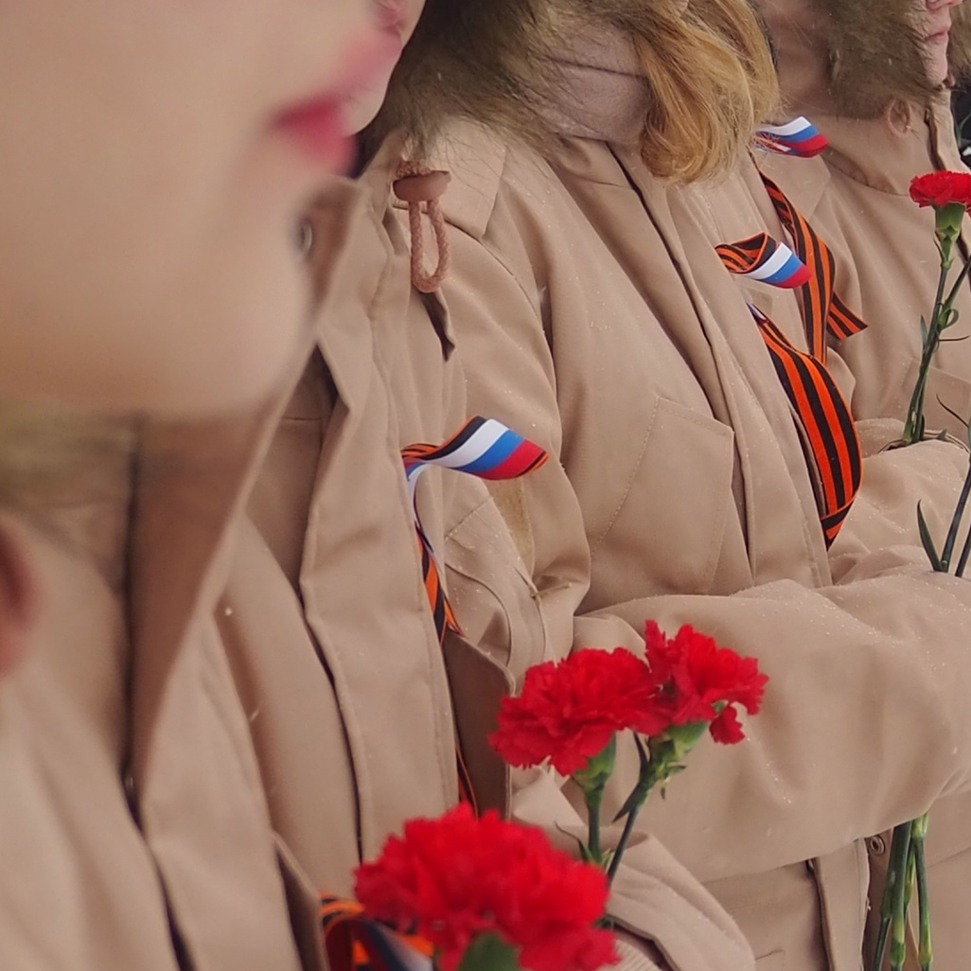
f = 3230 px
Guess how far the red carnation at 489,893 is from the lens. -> Somewhere near 0.963 metres.
